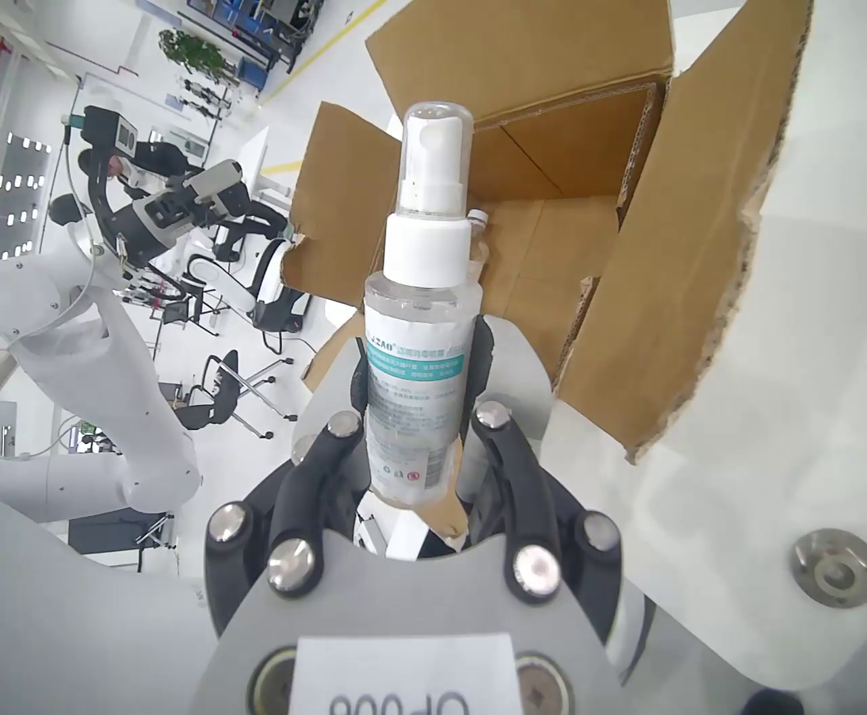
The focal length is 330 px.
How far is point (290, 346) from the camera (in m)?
2.61
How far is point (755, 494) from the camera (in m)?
0.24
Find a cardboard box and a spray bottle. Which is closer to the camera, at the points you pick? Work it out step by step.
Cardboard box: at (654, 175), depth ≈ 16.9 cm
Spray bottle: at (423, 306), depth ≈ 9.6 cm
Depths: 9.6 < 16.9
Closer: spray bottle
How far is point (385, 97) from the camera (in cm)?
211.6
